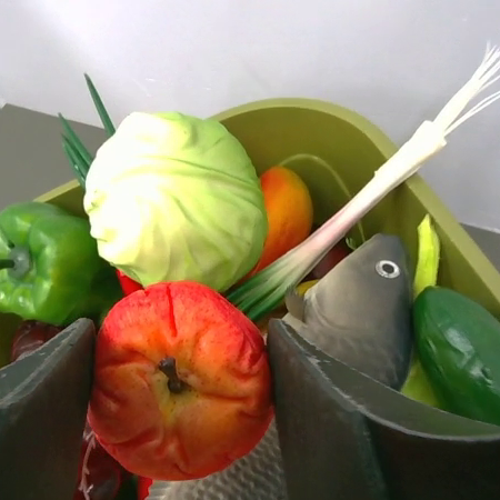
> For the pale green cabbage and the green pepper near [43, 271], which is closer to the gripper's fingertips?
the pale green cabbage
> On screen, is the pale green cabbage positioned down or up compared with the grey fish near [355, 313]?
up
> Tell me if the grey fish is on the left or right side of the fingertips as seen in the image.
right
